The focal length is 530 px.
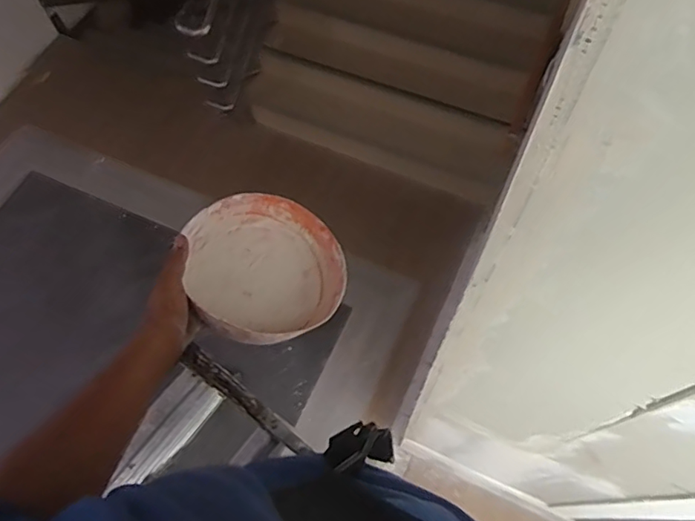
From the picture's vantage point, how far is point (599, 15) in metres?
0.364

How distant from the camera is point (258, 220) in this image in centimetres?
72.4

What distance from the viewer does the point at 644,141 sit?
43.5cm

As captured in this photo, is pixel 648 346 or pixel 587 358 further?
pixel 587 358

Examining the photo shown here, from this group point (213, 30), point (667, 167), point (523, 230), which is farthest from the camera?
point (213, 30)

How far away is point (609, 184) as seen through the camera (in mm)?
490

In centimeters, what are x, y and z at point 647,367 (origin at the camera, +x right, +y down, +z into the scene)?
(45.5, 16.2, 80.1)

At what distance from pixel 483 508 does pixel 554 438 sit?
1203mm

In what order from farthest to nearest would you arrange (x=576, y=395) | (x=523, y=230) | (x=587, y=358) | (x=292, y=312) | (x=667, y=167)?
1. (x=576, y=395)
2. (x=587, y=358)
3. (x=292, y=312)
4. (x=523, y=230)
5. (x=667, y=167)

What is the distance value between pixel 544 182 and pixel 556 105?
101mm

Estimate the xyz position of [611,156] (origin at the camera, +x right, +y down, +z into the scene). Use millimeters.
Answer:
(231, -91, 463)

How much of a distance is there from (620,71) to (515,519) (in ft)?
7.629

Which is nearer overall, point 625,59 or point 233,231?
point 625,59

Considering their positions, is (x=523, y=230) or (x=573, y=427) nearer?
(x=523, y=230)

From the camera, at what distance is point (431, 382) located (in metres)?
1.231

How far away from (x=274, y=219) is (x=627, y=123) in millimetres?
449

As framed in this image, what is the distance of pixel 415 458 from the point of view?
2191 mm

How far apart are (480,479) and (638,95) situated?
1.797 meters

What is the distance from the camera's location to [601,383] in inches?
37.13

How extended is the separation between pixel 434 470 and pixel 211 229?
73.83 inches

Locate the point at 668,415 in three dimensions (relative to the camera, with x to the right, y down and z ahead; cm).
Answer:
(53.2, 25.8, 87.5)

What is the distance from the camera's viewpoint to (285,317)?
67.9cm

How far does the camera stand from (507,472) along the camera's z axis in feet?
5.933
